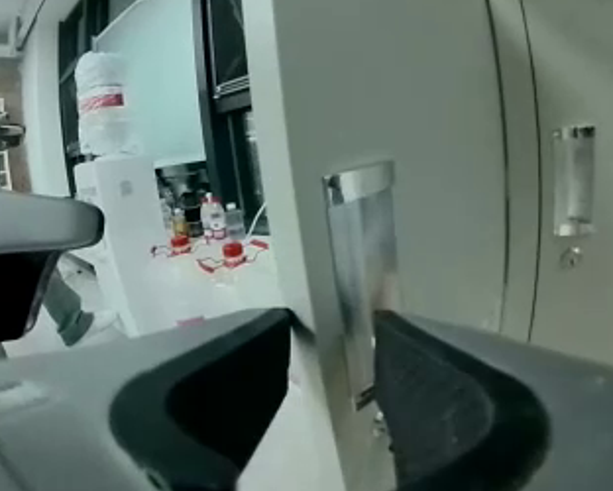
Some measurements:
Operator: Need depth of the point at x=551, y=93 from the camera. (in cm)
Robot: Around 19.4cm
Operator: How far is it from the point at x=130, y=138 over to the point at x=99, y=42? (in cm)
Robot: Around 181.6cm
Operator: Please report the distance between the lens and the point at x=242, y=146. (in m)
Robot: Around 1.524m
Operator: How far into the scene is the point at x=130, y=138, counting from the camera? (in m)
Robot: Around 1.213m
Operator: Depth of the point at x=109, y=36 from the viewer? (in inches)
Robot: Around 72.9in
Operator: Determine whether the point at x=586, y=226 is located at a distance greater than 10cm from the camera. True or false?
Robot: True
